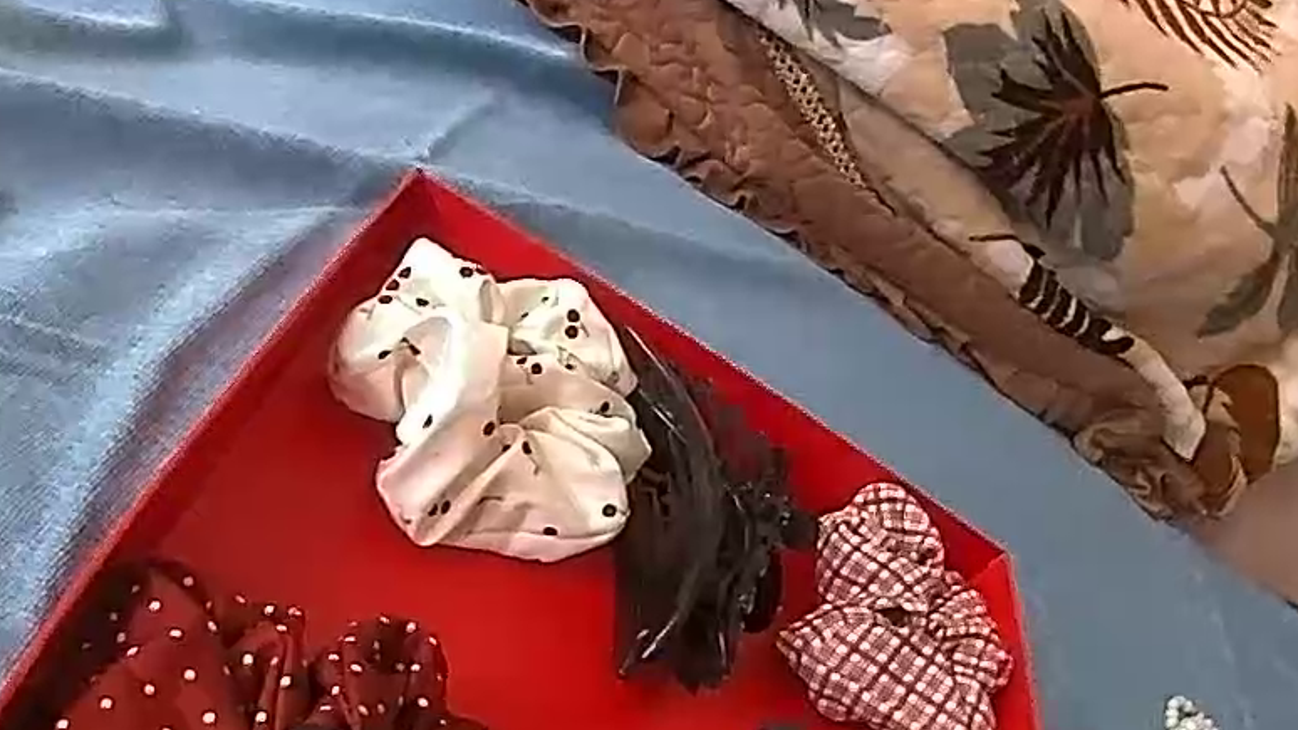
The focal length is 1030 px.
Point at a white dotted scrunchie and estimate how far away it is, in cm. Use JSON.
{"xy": [493, 413], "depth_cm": 23.6}
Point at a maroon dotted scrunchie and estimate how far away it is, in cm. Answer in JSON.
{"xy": [225, 719], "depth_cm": 15.4}
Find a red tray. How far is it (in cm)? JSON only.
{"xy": [562, 668], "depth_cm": 24.1}
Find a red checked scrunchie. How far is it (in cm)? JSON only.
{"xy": [898, 631], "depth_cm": 26.8}
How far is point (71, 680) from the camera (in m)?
0.147
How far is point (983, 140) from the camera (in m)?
0.449
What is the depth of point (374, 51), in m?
0.400
